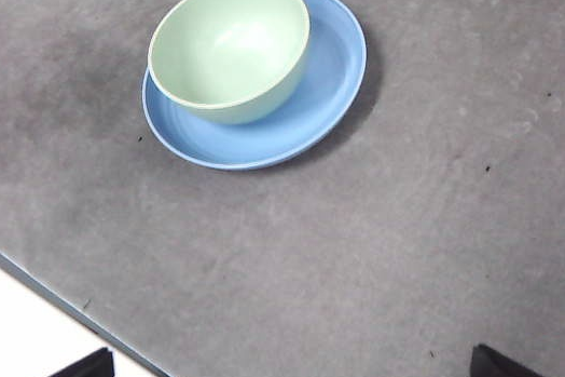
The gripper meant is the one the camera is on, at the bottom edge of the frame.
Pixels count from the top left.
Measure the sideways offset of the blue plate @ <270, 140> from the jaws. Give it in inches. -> 0.7 in to the left.
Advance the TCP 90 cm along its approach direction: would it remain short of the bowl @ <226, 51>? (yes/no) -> No.
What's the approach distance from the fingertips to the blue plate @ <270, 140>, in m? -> Around 0.309 m.
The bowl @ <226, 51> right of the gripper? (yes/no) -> No.
